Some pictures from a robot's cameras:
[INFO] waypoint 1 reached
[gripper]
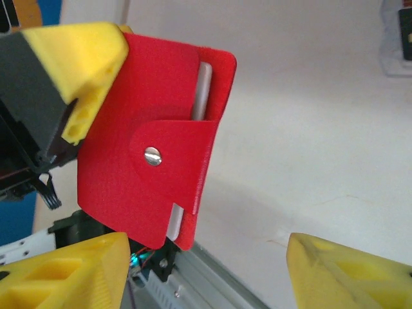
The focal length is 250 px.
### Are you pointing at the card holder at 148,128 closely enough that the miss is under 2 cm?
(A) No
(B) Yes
(A)

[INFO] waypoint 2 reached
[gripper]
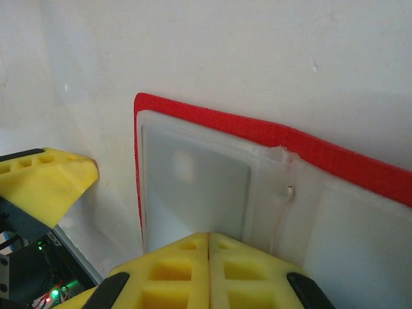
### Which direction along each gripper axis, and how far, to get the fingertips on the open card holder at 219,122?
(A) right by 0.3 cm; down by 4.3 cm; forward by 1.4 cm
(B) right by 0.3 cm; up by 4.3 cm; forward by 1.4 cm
(B)

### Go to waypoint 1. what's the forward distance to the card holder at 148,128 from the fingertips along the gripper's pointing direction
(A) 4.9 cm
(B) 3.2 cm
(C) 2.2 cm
(A)

